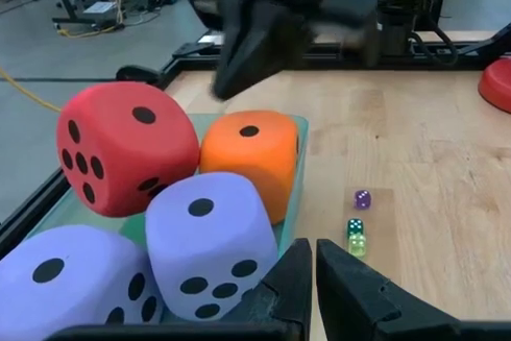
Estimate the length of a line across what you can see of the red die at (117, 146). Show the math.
Actual span ≈ 10.7 cm
Endpoints: (69, 183), (177, 102)
Apparent span = √((177 - 69)² + (183 - 102)²) = 135 px
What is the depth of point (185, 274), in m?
0.201
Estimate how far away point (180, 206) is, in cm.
22.4
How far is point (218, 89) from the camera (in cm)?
25.8
